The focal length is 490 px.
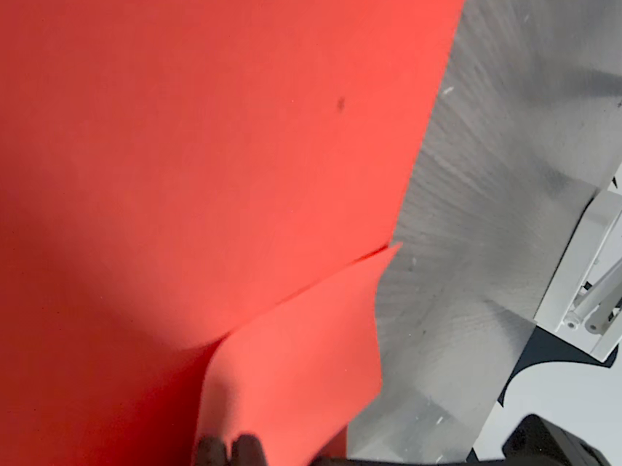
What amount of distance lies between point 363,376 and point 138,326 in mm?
99

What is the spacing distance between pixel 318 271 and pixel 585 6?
0.15 m

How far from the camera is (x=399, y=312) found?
167mm

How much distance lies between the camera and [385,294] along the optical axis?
0.15 metres

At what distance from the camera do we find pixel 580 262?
0.55 metres

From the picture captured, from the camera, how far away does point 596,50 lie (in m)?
0.24

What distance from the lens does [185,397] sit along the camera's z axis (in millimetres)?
81

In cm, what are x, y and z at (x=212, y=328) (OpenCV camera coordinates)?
(-1.6, 1.4, 7.9)

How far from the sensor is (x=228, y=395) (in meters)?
0.09

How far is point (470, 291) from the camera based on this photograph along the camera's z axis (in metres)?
0.25

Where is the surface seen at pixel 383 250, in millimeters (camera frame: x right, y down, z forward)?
(17, 3, 127)

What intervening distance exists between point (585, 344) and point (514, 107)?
0.57 m

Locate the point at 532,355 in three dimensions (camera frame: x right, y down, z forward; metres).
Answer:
(0.284, 0.149, 0.733)

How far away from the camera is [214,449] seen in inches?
3.46

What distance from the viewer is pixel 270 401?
10.9 centimetres
